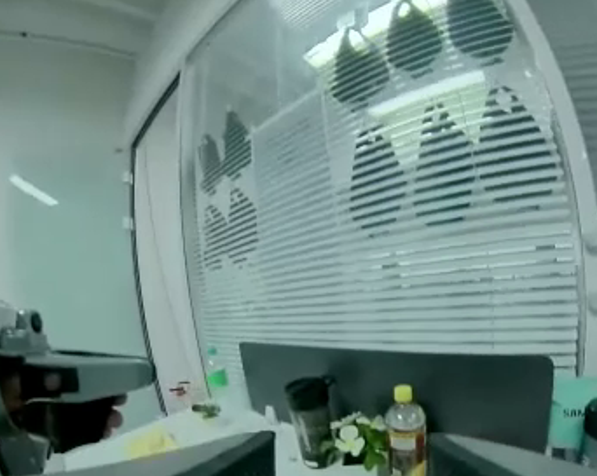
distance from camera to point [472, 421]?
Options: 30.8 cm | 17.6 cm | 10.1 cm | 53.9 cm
30.8 cm

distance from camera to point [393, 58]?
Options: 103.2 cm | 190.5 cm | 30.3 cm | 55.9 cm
55.9 cm

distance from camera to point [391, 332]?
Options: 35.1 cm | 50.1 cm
50.1 cm

